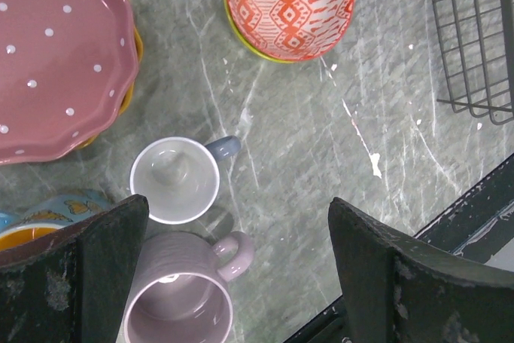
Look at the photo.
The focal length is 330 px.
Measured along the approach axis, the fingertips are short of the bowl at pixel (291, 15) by twenty-four centimetres.
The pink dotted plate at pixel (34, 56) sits twenty-three centimetres from the gripper's fingertips.
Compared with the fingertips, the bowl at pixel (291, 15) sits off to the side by five centimetres right.
